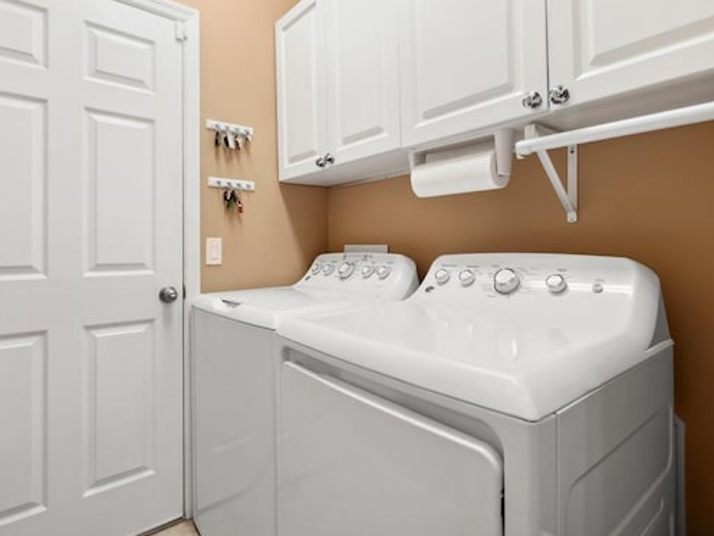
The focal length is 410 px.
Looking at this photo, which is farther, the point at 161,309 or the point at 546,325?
the point at 161,309

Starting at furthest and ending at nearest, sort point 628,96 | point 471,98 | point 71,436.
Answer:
1. point 71,436
2. point 471,98
3. point 628,96

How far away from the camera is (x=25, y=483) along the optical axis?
1.37 meters

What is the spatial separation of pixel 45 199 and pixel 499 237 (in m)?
1.64

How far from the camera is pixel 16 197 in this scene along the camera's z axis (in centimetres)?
132

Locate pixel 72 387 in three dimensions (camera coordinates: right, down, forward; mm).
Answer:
(-1052, 440, 1452)

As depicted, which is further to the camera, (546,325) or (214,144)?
(214,144)

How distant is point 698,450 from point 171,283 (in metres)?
1.81

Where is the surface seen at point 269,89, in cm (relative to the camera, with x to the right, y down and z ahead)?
(-44, -88, 197)

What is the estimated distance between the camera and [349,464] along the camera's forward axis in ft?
2.80

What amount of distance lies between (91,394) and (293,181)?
1273 mm

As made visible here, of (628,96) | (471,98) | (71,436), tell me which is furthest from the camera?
(71,436)

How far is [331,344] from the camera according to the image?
90 cm

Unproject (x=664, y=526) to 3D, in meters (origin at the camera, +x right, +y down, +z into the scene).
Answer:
(0.76, 0.64, 1.11)

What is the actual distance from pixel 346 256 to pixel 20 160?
1.31m

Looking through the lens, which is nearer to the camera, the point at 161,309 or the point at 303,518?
the point at 303,518

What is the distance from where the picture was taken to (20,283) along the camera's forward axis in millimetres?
1333

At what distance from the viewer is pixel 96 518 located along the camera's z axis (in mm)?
1516

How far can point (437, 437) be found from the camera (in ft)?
2.27

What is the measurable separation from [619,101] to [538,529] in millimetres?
945

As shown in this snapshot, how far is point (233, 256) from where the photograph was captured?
6.19ft

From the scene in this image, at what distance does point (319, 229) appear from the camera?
2.24 m

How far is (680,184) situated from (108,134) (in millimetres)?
1880
